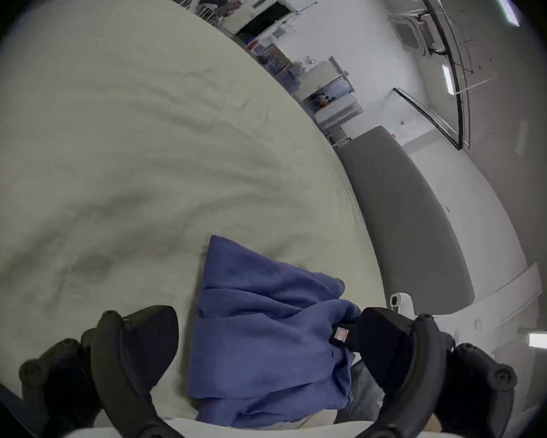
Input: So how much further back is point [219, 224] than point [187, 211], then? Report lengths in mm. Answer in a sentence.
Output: My estimate is 25 mm.
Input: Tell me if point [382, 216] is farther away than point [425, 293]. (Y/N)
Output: Y
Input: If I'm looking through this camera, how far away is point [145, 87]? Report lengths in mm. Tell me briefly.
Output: About 167 mm.
